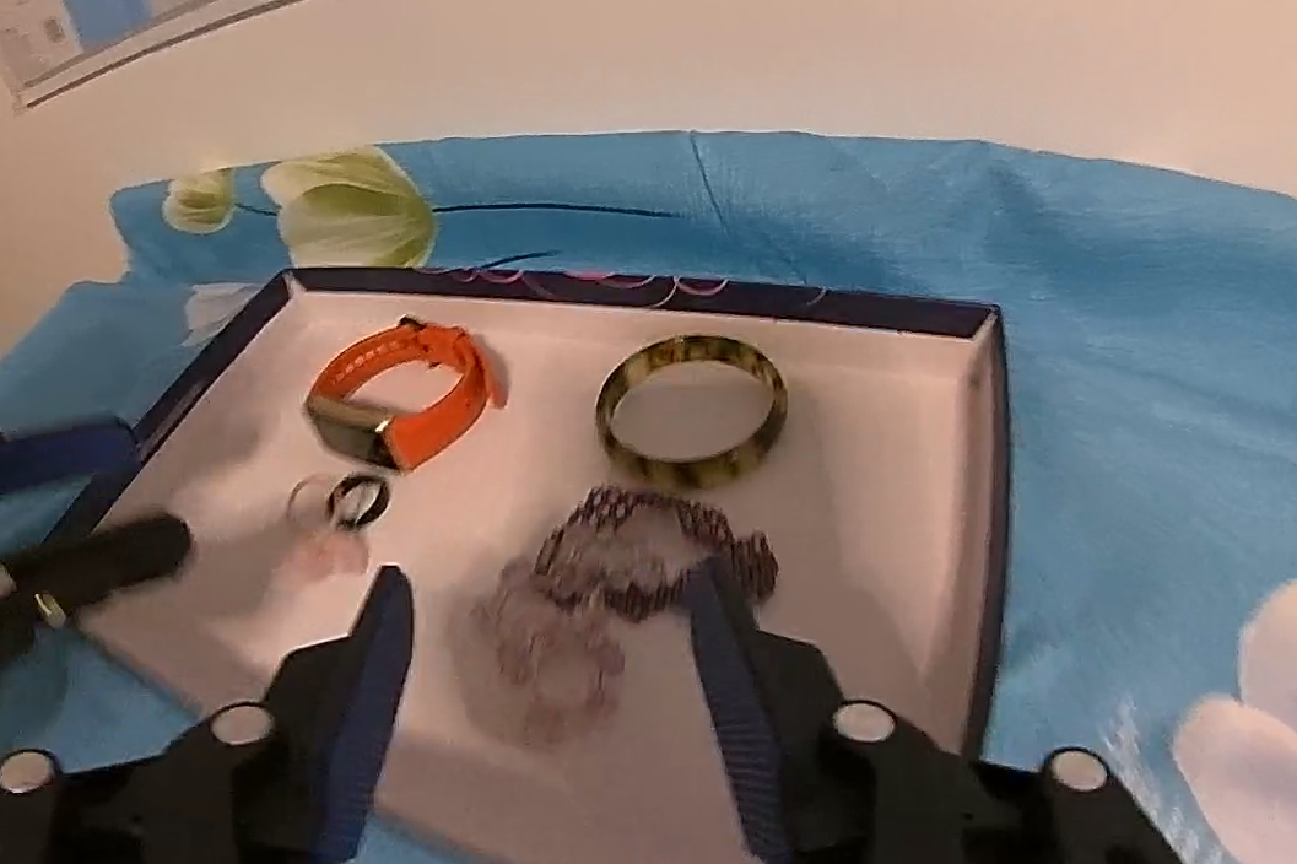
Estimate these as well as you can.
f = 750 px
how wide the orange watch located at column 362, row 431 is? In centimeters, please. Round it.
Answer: 6 cm
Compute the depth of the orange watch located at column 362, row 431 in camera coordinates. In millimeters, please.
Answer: 245 mm
